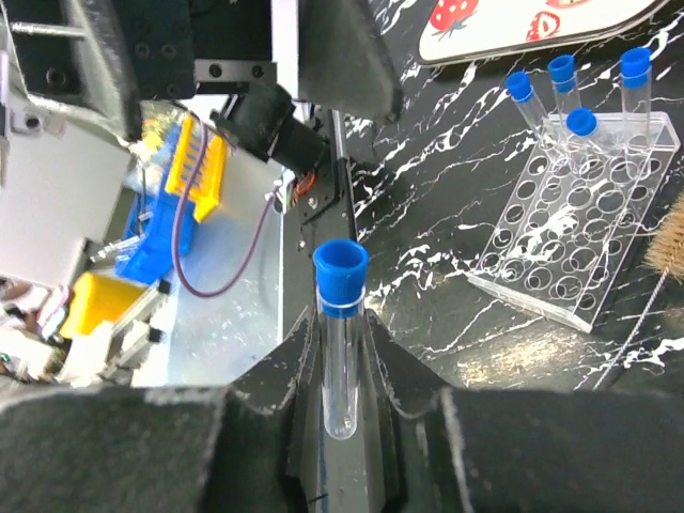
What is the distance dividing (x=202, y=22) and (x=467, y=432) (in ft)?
0.666

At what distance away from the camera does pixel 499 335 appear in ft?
0.981

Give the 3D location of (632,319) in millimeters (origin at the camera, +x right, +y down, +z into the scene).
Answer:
(167, 34, 242)

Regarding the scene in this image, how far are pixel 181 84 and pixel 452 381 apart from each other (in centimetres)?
26.2

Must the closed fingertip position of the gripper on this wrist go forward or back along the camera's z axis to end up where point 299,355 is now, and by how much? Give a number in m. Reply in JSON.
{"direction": "back", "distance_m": 0.052}

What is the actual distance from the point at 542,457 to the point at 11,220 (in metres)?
2.698

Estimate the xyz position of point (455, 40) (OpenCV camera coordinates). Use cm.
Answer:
(11.9, -23.9, 45.0)

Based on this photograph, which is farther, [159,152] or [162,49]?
[159,152]

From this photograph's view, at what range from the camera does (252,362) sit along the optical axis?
519 mm

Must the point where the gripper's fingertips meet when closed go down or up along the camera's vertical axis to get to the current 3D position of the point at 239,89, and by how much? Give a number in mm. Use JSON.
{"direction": "up", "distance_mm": 100}

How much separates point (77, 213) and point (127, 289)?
113.3 cm

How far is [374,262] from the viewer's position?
42.6cm

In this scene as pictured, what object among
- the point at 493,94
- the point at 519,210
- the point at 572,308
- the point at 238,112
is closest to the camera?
the point at 572,308

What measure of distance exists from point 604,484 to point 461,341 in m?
0.304

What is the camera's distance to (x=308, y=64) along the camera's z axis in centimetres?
17.6

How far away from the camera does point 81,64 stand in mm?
132

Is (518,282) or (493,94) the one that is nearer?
(518,282)

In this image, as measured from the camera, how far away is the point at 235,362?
0.550 meters

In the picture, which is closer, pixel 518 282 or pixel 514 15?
pixel 518 282

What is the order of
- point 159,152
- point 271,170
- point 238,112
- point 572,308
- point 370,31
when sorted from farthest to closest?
point 159,152 > point 271,170 > point 238,112 > point 572,308 > point 370,31

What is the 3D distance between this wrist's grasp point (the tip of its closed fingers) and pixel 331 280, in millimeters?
49

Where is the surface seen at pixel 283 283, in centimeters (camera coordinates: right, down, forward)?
(-7.9, 2.9, 53.1)

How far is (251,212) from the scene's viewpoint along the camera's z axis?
2.271ft

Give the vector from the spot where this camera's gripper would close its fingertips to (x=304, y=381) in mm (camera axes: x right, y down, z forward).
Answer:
(-7, 4, -66)

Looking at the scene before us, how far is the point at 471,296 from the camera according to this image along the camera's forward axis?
12.93 inches

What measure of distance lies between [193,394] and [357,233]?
17.12 inches

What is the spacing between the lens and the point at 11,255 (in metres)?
2.103
